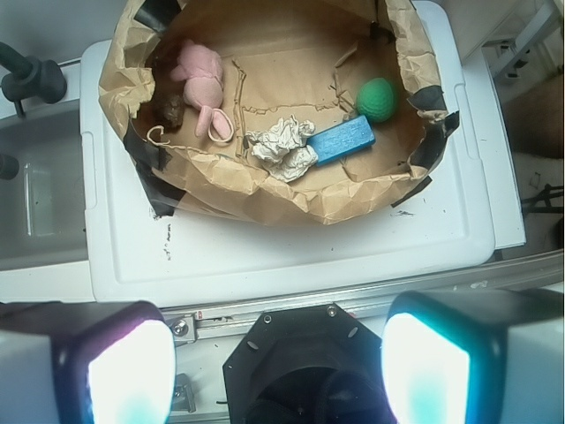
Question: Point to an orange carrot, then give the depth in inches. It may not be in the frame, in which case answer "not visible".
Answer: not visible

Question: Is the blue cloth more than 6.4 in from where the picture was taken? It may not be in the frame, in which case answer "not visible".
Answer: not visible

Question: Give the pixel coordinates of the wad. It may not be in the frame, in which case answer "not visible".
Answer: (282, 147)

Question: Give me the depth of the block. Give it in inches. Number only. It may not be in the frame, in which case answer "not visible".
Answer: 11

